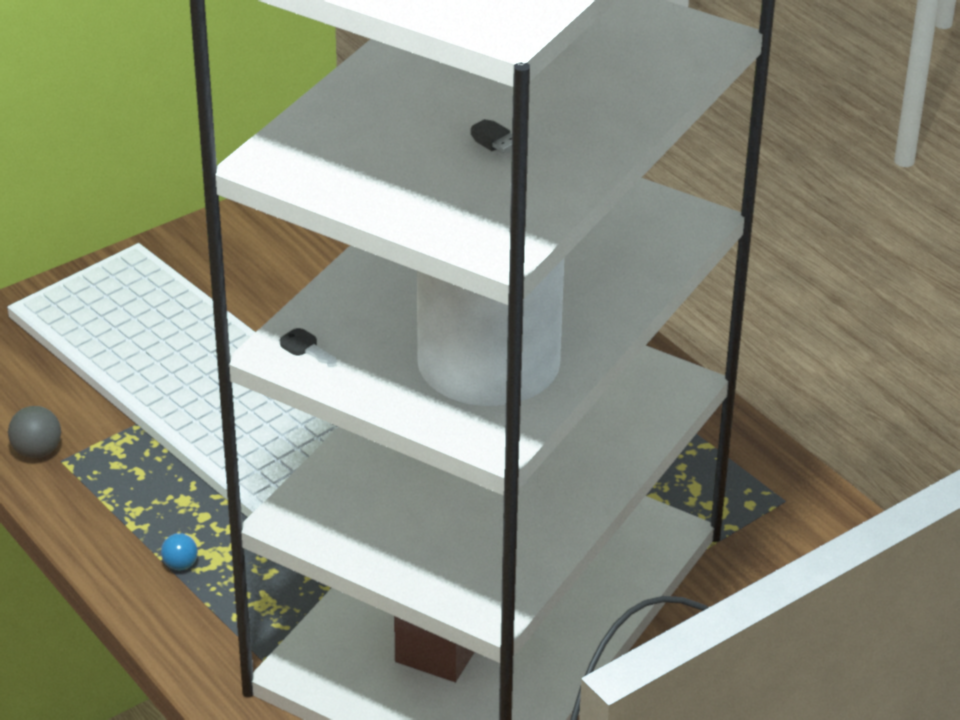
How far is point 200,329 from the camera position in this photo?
1923 millimetres

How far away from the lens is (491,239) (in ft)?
4.347

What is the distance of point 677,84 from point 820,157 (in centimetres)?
197.5

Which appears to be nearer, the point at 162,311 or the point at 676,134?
the point at 676,134

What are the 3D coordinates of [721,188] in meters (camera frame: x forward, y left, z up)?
(3.324, -0.332, 0.236)

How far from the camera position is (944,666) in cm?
128.0

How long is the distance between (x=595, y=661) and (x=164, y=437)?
0.519 m

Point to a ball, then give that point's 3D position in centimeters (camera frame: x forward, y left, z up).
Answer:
(179, 551), at (172.0, 21.4, -13.6)

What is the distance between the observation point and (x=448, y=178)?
4.491 ft

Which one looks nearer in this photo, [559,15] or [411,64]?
[559,15]

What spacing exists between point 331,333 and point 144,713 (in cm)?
118.9

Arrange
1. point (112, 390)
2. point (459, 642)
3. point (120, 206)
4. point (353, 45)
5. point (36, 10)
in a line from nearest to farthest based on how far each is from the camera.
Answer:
point (459, 642) → point (112, 390) → point (36, 10) → point (120, 206) → point (353, 45)

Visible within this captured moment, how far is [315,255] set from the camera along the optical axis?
2.029m

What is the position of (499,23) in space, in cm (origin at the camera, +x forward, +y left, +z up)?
(123.4, -1.0, 17.2)

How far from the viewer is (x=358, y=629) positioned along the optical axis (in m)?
1.675

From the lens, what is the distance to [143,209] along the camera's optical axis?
7.258ft

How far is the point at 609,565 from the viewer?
5.665 ft

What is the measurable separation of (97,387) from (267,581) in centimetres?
25.3
